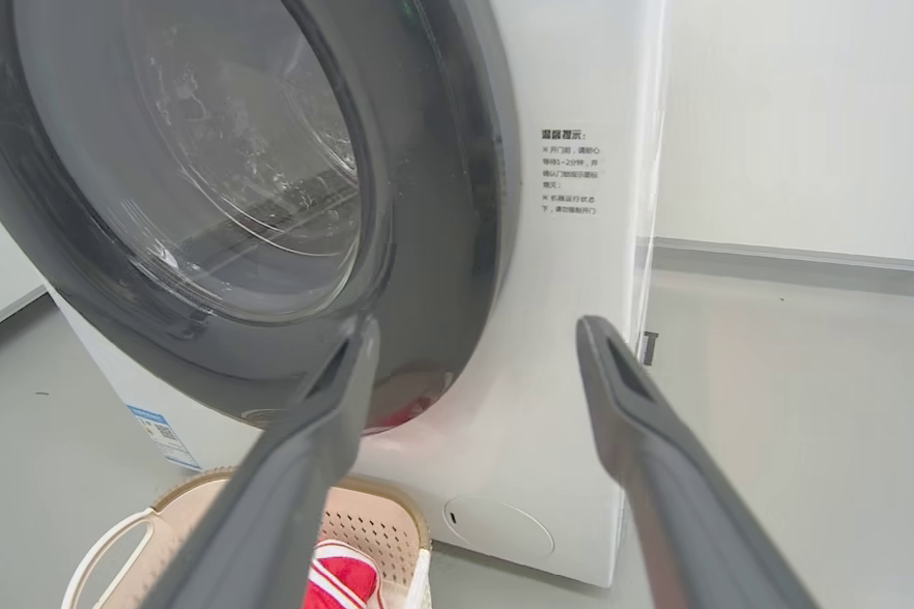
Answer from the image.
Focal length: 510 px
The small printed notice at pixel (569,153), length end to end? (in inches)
Maybe 1.8 inches.
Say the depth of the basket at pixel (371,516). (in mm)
Roughly 490 millimeters.
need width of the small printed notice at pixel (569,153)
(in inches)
About 1.2 inches, judging by the image.
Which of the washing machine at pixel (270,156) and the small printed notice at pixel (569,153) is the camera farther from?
The washing machine lies farther out.
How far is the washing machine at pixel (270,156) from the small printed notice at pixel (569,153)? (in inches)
Just about 9.2 inches.
